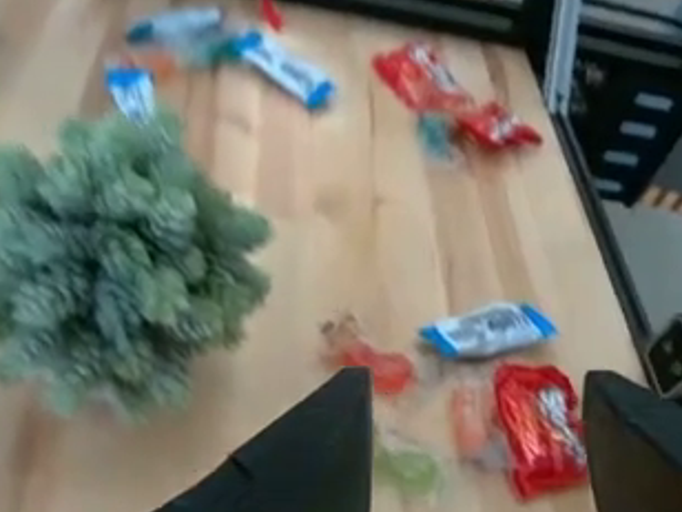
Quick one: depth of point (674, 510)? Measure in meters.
0.073 m
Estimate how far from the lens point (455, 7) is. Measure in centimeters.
75.9 cm
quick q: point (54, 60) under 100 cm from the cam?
Yes
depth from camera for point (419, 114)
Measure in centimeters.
63.0 cm
